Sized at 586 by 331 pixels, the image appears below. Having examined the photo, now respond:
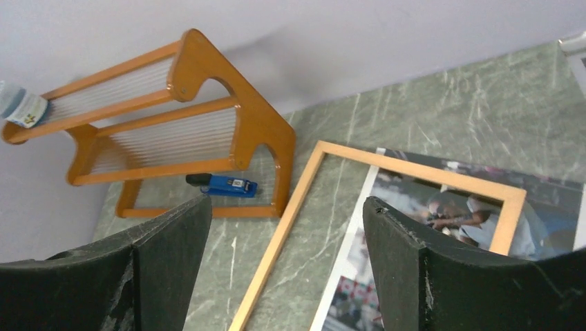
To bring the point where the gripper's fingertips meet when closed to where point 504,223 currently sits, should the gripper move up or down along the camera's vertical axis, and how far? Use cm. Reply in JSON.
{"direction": "down", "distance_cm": 5.9}

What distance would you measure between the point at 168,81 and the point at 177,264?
1.025 feet

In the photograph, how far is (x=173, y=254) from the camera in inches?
4.10

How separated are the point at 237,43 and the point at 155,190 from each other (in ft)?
1.545

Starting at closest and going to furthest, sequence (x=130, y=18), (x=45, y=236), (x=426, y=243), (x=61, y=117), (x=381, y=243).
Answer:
(x=426, y=243) → (x=381, y=243) → (x=130, y=18) → (x=61, y=117) → (x=45, y=236)

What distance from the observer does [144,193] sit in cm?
79.8

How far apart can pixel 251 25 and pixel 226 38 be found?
5.6 cm

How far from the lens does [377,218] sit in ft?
0.396

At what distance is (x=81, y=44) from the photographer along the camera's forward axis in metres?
0.525

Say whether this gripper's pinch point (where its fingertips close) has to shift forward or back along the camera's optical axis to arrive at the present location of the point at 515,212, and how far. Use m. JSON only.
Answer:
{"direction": "forward", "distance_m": 0.236}

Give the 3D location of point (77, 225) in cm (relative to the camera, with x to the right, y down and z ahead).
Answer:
(-60.9, 16.8, 81.6)

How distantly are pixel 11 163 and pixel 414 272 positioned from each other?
0.963 meters

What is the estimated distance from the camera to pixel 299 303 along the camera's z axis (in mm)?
492

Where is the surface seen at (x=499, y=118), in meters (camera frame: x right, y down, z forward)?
(0.315, -0.072, 0.465)

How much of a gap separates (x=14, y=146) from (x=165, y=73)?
0.597 m

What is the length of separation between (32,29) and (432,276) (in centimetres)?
69.3

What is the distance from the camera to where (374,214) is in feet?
0.413

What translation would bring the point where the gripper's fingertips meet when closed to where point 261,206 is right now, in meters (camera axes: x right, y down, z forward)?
(-0.066, 0.064, 0.433)

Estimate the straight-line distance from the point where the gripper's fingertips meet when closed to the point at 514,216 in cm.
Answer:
37.4

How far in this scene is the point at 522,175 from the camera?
0.418 meters

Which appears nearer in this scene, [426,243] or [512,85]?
[426,243]

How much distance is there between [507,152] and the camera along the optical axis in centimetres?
44.1

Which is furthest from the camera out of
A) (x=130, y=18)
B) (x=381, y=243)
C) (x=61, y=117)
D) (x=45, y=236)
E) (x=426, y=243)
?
(x=45, y=236)

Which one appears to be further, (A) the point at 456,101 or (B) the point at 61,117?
(B) the point at 61,117

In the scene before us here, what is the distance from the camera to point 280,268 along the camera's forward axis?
0.533 metres

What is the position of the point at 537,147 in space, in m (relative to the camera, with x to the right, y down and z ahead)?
(0.343, -0.024, 0.425)
